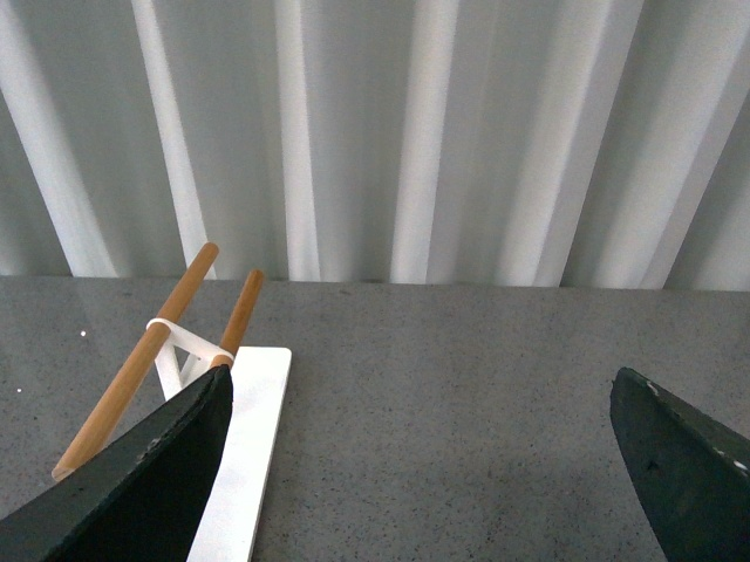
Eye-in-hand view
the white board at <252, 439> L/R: Left.
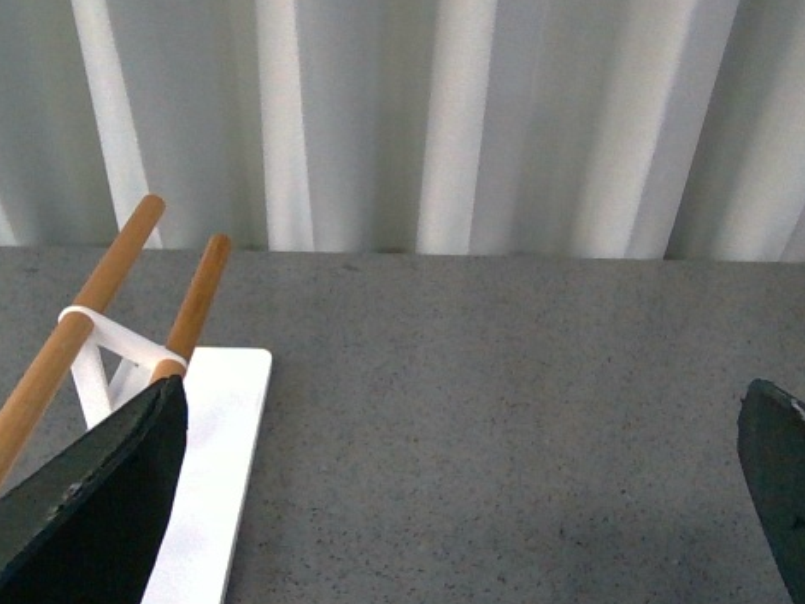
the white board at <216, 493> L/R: Left.
